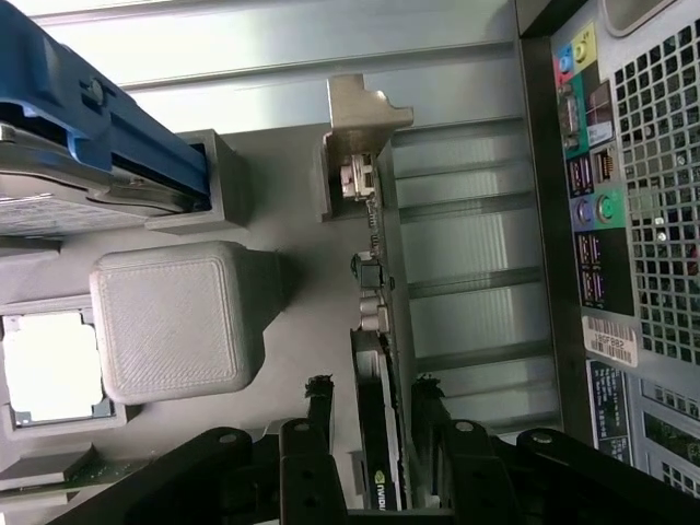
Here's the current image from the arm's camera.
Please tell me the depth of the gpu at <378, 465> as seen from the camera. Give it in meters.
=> 0.148 meters
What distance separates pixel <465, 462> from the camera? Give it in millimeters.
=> 88 millimeters
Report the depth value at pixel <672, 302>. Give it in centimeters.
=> 15.4 centimeters
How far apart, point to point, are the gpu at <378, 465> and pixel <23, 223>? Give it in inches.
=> 5.9 inches
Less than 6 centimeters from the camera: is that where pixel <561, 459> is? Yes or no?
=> no
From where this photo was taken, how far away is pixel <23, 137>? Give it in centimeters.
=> 7.9 centimeters
